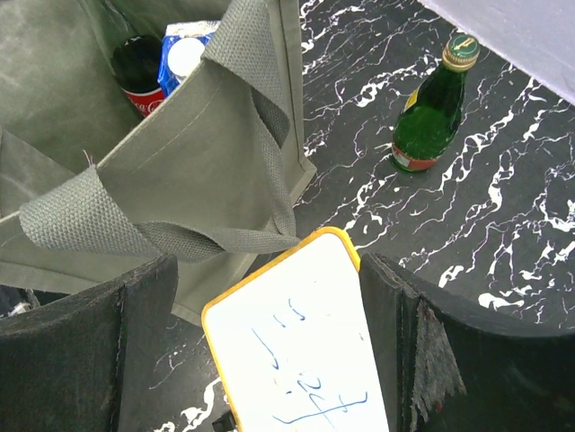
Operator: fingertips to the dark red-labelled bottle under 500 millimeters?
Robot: yes
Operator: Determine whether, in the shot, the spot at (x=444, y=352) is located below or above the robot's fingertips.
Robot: below
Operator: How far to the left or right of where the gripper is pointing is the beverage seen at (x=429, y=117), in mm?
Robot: 157 millimeters right
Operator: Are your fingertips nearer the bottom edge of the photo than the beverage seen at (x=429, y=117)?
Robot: yes
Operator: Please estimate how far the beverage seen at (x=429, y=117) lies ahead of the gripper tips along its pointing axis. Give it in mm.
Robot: 226 millimeters
